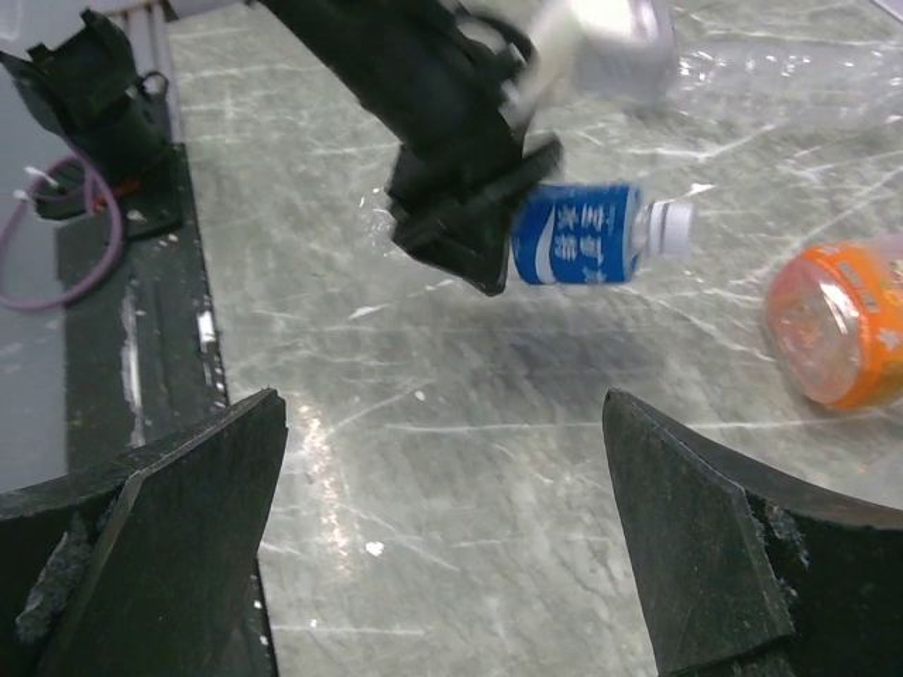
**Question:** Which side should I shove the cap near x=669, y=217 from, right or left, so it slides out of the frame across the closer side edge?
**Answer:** left

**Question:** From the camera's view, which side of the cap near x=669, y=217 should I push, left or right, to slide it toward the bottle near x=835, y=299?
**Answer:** left

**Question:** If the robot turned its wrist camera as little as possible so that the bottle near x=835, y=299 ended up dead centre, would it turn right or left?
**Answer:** right

